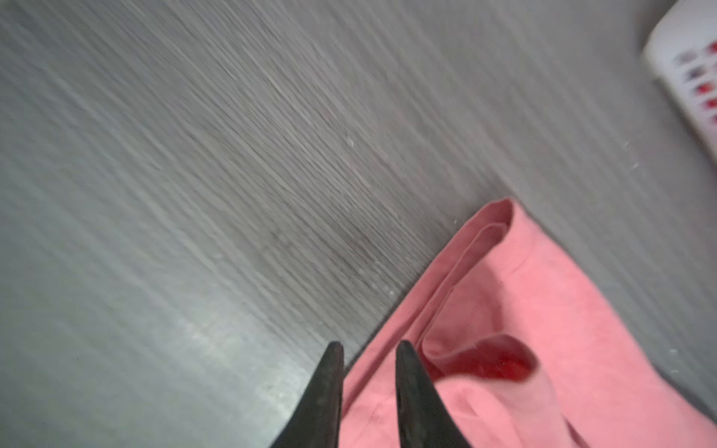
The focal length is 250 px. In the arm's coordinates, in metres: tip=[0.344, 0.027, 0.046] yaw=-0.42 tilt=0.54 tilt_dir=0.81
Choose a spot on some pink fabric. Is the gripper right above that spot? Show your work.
Pink fabric: at (501, 296)
Going straight down, the gripper lands at: (349, 322)
Offset right in the image ≈ 0.077 m
Offset up in the image ≈ 0.012 m
Image right, in the arm's axes = (cos(yaw), sin(yaw)) = (cos(-0.42), sin(-0.42)) = (0.913, -0.408)
Image up, in the arm's axes = (-sin(yaw), cos(yaw)) = (0.408, 0.913)
Move = offset right × image right + offset up × image up = 0.077 × (0.913, -0.408) + 0.012 × (0.408, 0.913) = (0.075, -0.020) m
Target = tip + move = (0.344, 0.027) + (0.075, -0.020) = (0.419, 0.007) m
Length of the move = √(0.075² + (-0.020)²) = 0.078 m
Lined up (within 0.02 m)? 0.078 ≥ 0.02, so no
